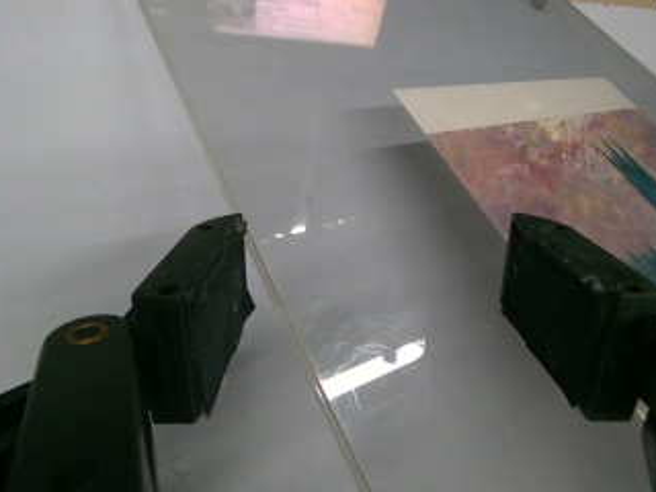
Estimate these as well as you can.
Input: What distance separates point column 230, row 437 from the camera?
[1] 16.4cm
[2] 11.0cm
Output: [2]
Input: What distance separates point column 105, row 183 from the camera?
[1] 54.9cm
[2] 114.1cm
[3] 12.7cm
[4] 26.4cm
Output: [3]
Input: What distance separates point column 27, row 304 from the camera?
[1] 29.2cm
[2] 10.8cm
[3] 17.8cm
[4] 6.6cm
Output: [2]
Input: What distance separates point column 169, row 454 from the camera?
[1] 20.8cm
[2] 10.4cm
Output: [2]
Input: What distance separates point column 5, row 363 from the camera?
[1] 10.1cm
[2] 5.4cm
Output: [1]
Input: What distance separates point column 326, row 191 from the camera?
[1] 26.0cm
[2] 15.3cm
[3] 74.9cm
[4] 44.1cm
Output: [2]
